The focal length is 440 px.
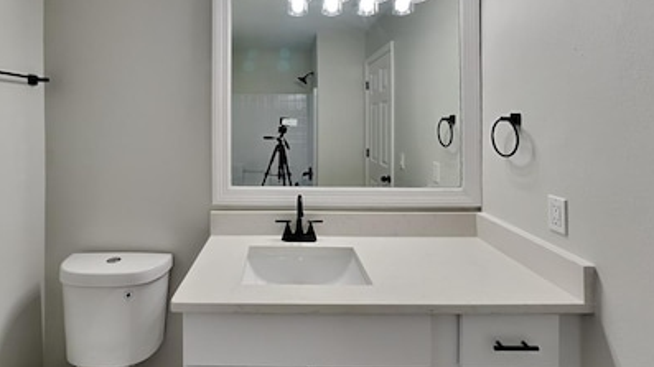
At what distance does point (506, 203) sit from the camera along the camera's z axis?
177cm

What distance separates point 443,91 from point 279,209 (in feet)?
2.87

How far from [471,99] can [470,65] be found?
0.15 metres

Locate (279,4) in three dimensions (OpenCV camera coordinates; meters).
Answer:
(-0.21, -0.78, 1.87)

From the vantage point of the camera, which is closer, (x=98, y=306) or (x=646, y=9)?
(x=646, y=9)

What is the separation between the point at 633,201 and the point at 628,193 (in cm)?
2

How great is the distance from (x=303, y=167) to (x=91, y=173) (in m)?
0.93

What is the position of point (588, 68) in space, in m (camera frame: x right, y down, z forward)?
(0.69, -0.31, 1.25)

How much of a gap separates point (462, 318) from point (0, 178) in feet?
5.36

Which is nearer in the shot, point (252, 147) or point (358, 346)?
point (358, 346)

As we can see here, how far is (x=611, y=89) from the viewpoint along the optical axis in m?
1.16

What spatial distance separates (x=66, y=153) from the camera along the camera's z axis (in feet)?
5.96

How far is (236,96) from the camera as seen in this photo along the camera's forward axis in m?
1.87

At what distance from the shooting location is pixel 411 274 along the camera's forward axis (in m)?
1.50

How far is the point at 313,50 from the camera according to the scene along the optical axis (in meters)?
1.89

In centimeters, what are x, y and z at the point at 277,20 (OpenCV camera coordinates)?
(-22, -71, 187)

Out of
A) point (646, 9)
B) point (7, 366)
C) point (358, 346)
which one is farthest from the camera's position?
point (7, 366)

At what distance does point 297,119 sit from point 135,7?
2.78ft

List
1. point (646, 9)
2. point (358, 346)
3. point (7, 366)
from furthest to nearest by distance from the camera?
point (7, 366), point (358, 346), point (646, 9)

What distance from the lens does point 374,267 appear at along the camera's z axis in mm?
1574

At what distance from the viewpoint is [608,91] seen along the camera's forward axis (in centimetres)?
118

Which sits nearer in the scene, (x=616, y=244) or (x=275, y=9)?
(x=616, y=244)

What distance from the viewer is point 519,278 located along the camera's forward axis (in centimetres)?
148
